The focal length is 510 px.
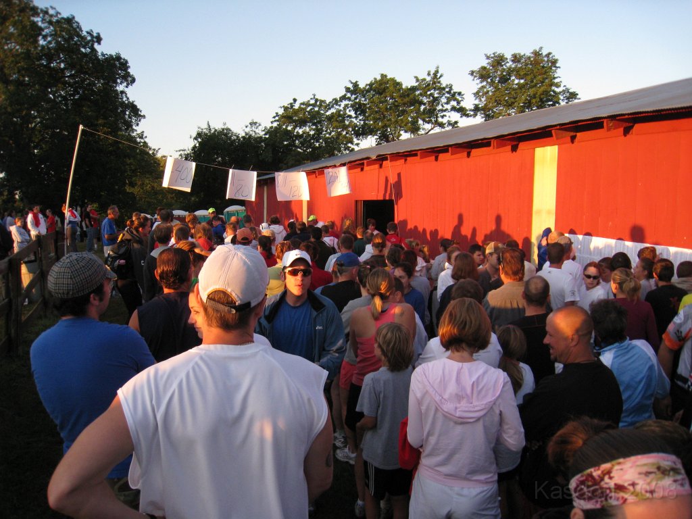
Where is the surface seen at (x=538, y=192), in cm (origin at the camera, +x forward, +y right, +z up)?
(967, 365, 127)

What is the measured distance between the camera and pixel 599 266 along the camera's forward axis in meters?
5.71

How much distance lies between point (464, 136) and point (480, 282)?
6840 millimetres

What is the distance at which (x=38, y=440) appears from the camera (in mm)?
4809

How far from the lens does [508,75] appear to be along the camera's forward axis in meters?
44.0

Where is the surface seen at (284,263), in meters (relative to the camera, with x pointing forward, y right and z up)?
(4.35, -0.53, -0.04)

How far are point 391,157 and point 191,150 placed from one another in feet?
103

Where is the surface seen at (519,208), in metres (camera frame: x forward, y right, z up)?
(10.14, 3.44, 1.01)

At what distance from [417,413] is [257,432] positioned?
1.31 metres

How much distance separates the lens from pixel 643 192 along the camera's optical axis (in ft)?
24.6

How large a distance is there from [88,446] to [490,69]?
48713 millimetres

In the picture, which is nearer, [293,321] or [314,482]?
[314,482]

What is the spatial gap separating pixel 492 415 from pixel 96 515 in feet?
5.91

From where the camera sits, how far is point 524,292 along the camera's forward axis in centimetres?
409

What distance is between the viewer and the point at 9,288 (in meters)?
7.13

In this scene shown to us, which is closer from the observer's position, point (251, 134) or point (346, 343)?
point (346, 343)

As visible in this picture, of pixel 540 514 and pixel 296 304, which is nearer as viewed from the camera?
pixel 540 514

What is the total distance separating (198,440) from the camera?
4.69 feet

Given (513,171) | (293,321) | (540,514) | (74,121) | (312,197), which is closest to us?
(540,514)

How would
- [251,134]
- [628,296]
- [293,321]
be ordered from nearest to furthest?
1. [293,321]
2. [628,296]
3. [251,134]

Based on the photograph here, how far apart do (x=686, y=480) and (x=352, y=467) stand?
12.1 ft

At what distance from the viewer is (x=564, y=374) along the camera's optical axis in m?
2.76

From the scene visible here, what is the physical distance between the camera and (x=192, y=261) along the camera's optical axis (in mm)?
5008
